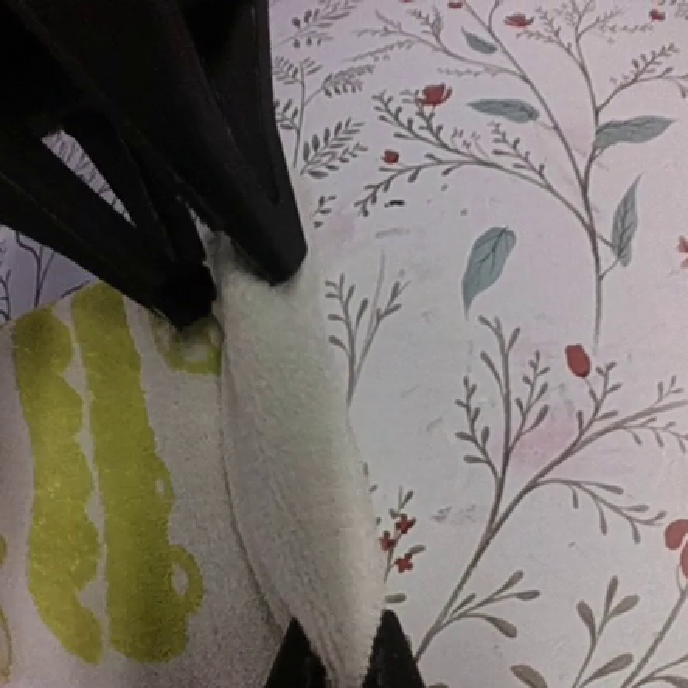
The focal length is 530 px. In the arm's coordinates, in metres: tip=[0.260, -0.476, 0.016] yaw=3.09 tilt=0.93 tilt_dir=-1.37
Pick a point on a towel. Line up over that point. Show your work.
Towel: pixel (115, 496)
Going straight down, the gripper lands at: (344, 632)
Offset right in the picture ≈ -0.062 m
Offset up in the picture ≈ 0.030 m
Picture right, in the arm's axes = (cos(yaw), sin(yaw)) = (cos(3.09), sin(3.09)) = (-0.999, 0.052)
Picture up, in the arm's axes = (-sin(yaw), cos(yaw)) = (-0.052, -0.999)
Move = offset right × picture right + offset up × picture up = -0.062 × (-0.999, 0.052) + 0.030 × (-0.052, -0.999) = (0.060, -0.033) m
New position = tip + move = (0.260, -0.476) + (0.060, -0.033) = (0.320, -0.509) m
Distance to move = √(0.060² + (-0.033)²) = 0.068 m
Lined up before the move (within 0.02 m)? 0.068 ≥ 0.02, so no
